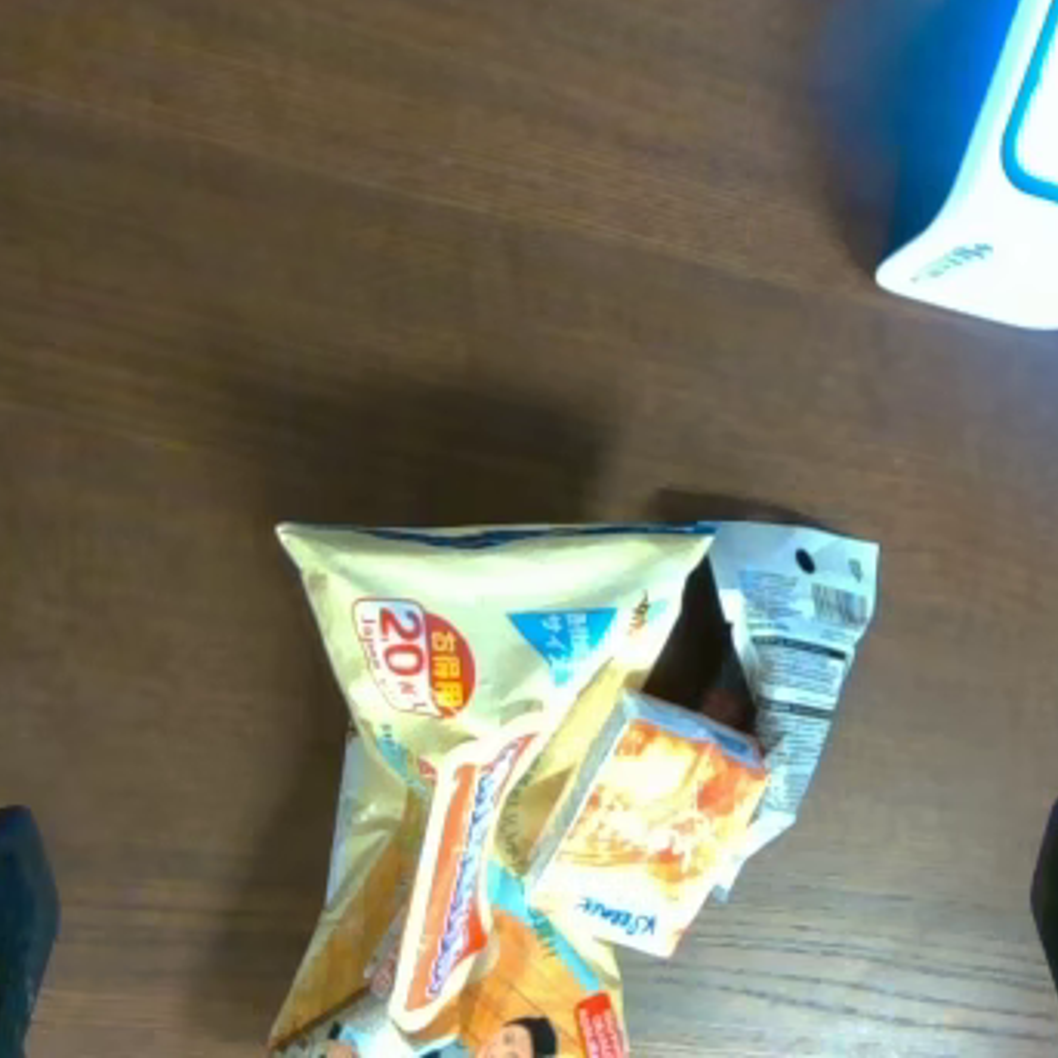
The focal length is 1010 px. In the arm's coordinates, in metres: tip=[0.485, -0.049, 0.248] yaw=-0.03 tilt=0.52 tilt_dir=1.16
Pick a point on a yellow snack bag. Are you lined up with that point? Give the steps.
Yellow snack bag: pixel (498, 627)
Where the gripper would land: (409, 643)
Offset right in the image ≈ 0.025 m
Offset up in the image ≈ 0.004 m
Image right, in the arm's axes = (cos(yaw), sin(yaw)) = (cos(-0.03), sin(-0.03)) = (1.000, -0.030)
Image up, in the arm's axes = (-sin(yaw), cos(yaw)) = (0.030, 1.000)
Move = offset right × image right + offset up × image up = 0.025 × (1.000, -0.030) + 0.004 × (0.030, 1.000) = (0.025, 0.003) m
New position = tip + move = (0.485, -0.049) + (0.025, 0.003) = (0.510, -0.046) m
Distance to move = √(0.025² + 0.003²) = 0.025 m
Lined up (within 0.02 m)? 0.025 ≥ 0.02, so no
